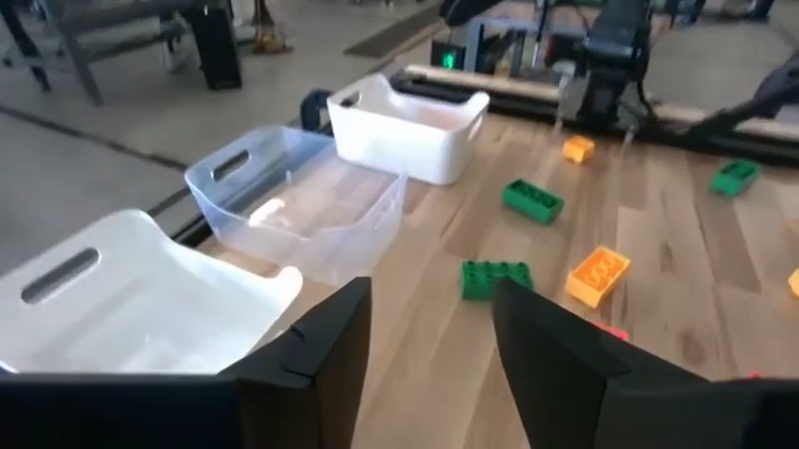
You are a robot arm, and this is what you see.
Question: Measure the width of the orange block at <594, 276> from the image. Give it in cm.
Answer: about 3.5 cm

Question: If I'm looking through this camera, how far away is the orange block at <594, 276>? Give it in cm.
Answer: about 36.9 cm

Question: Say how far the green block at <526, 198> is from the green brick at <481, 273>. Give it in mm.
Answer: about 138 mm

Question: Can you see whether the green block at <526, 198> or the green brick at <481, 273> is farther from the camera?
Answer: the green block

